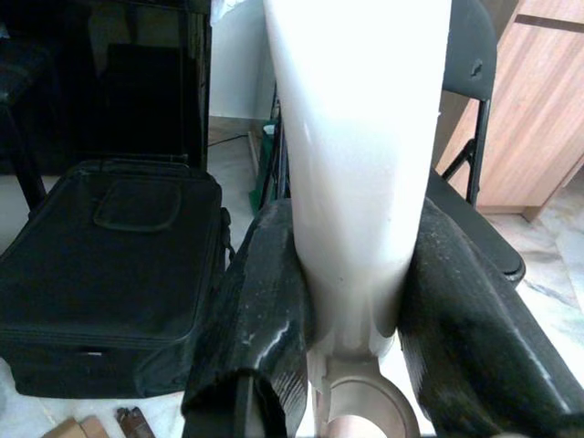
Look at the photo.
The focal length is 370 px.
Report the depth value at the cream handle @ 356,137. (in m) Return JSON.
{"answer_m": 0.054}
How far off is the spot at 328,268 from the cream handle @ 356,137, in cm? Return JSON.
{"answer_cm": 2.2}
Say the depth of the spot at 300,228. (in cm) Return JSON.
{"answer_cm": 6.2}
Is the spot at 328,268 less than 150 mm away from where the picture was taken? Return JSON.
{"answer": true}
